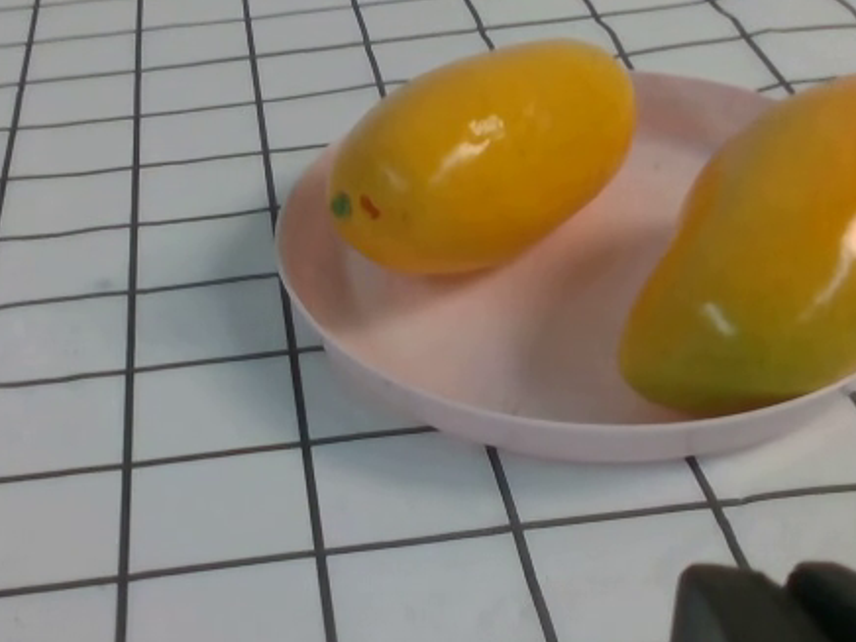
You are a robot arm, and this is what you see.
Grasp planning: width of the yellow fruit seen at (499, 142)? Measure in centimetres. Round it.
6 cm

The yellow fruit seen at (499, 142) — depth? Measure in centimetres. Round it.
32 cm

How far is the pink plate seen at (499, 358) away from the yellow fruit seen at (499, 142)? Measure in centimetres. Round it.
6 cm

In this picture, how far from the camera is the pink plate? Measure in centimetres. Round it.
33 cm

